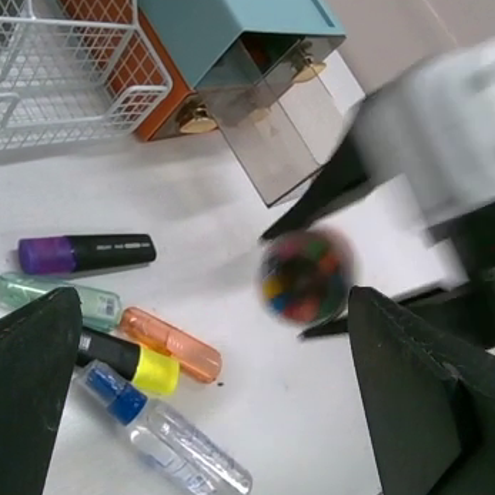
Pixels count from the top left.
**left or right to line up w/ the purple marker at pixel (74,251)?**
Left

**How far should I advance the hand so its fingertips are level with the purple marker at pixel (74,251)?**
Approx. 6.0 inches

